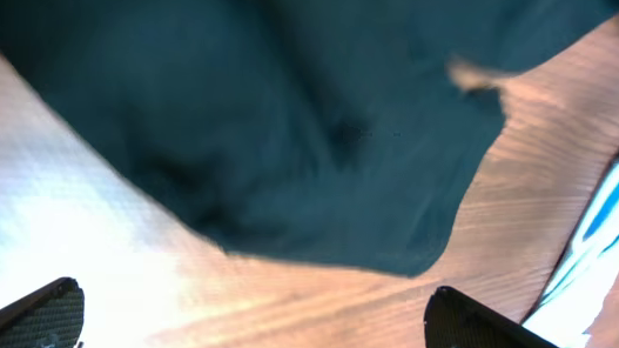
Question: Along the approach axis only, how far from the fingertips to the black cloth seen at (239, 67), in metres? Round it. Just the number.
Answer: 0.10

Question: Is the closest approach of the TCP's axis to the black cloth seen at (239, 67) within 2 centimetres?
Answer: No

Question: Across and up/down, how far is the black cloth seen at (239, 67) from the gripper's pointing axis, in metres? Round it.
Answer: 0.01 left, 0.04 up

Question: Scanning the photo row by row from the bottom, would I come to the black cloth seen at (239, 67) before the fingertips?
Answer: No

